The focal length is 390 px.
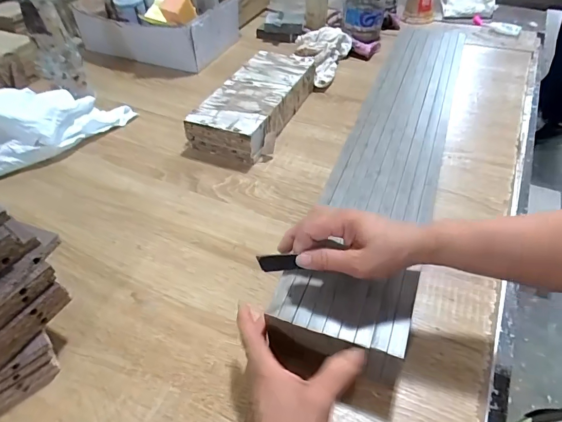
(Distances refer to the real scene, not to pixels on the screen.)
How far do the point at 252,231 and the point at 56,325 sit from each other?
0.27m

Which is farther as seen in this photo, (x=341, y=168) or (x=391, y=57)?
(x=391, y=57)

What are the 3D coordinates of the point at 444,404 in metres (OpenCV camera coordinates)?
(0.161, 0.190, 0.380)

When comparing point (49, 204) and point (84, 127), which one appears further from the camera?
point (84, 127)

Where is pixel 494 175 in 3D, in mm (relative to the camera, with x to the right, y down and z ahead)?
(338, -57, 614)

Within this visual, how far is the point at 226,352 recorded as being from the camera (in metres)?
0.43

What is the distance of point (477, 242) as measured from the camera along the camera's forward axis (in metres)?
0.35

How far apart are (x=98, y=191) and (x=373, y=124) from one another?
18.15 inches

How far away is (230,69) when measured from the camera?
0.95 metres

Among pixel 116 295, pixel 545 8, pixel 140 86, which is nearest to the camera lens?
pixel 116 295

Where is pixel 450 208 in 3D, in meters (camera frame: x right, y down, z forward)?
(0.249, -0.004, 0.570)

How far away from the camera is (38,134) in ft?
2.23

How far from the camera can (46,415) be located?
394mm

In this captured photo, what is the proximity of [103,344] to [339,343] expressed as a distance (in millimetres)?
276

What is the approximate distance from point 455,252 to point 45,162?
26.59 inches

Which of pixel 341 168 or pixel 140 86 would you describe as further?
pixel 140 86

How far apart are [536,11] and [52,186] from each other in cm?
128.5

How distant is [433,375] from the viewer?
401mm

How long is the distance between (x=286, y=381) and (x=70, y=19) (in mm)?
1138

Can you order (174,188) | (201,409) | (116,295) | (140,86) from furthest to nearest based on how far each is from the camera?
(140,86)
(174,188)
(116,295)
(201,409)

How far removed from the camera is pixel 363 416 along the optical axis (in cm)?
37.4

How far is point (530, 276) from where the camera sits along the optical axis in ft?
1.11

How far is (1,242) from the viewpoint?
13.98 inches
